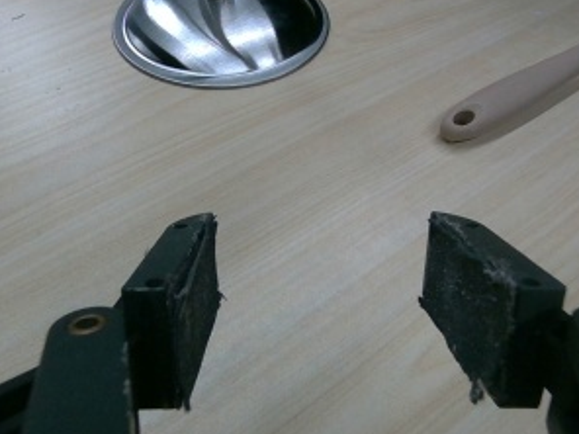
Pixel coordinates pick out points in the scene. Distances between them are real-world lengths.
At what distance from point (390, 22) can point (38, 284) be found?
27.9 centimetres

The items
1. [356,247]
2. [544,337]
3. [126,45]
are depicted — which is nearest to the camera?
[544,337]

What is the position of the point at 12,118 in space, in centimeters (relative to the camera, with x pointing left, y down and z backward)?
(15.2, -5.4, -23.0)

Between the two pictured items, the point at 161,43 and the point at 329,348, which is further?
the point at 161,43

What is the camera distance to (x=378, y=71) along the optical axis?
0.273 m

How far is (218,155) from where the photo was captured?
22.4 centimetres

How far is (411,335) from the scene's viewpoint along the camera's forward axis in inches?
6.90

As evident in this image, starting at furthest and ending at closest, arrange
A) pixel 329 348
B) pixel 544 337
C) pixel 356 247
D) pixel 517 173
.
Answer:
pixel 517 173 > pixel 356 247 > pixel 329 348 > pixel 544 337

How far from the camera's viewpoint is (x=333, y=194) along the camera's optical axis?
214 mm

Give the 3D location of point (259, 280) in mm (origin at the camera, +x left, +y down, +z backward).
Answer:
(13, 28, -185)

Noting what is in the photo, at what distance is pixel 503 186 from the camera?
0.225m

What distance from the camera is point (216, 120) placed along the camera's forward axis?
238 millimetres

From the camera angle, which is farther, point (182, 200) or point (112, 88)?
point (112, 88)

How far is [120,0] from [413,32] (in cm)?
21.1

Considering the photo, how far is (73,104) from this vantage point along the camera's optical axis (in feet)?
0.782

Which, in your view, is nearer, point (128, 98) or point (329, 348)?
point (329, 348)

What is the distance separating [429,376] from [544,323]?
0.108 meters

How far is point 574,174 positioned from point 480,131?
0.055 metres

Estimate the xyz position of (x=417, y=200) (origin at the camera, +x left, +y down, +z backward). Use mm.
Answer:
(-65, -8, -215)

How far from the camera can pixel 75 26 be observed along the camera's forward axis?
0.280 metres

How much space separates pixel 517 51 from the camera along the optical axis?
29.6cm

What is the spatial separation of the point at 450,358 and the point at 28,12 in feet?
1.095

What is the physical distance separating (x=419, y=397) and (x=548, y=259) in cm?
9.7
